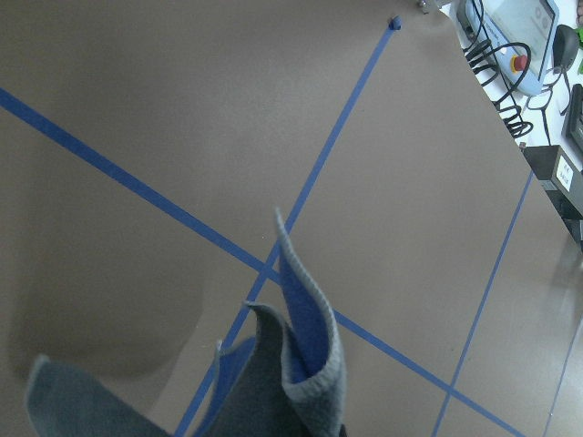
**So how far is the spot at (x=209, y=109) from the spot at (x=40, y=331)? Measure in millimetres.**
216 mm

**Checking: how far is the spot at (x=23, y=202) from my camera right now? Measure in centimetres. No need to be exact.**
29 cm

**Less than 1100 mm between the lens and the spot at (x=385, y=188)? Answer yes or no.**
yes

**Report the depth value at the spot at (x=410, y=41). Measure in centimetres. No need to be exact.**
52 cm

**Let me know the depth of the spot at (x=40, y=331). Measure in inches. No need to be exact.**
12 in

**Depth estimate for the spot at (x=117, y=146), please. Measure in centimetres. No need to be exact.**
32 cm

